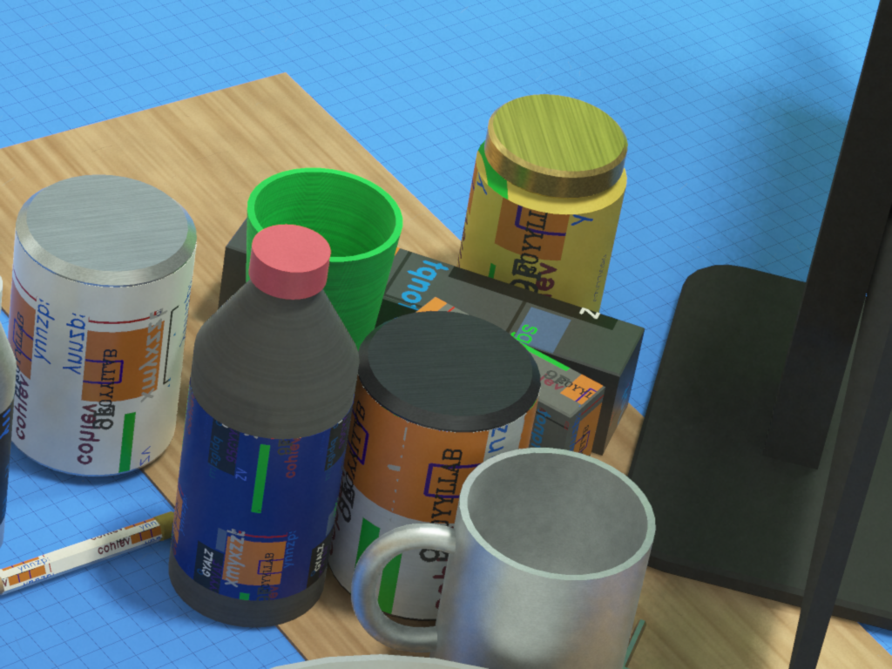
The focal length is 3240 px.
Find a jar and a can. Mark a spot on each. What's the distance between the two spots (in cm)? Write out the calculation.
Jar: at (547, 198), depth: about 142.0 cm
Can: at (99, 323), depth: about 130.9 cm
Gap across the image: about 19.3 cm
Depth gap = 142.0 - 130.9 = 11.1 cm
Straight-line distance = sqrt(gap across the image^2 + depth gap^2) = sqrt(19.3^2 + 11.1^2) = 22.3 cm
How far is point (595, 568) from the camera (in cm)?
129.9
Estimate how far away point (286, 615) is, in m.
1.310
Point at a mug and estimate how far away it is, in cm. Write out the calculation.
Position in the image: (514, 599)
Edges: (388, 532), (642, 581)
Size in pixels = sqrt((642 - 388)^2 + (581 - 532)^2) = 259 px
Physical size: about 9.9 cm
Depth = focal length * physical size / size in pixels = 3240 * 9.9 / 259 = 123.8 cm
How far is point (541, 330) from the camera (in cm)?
141.2
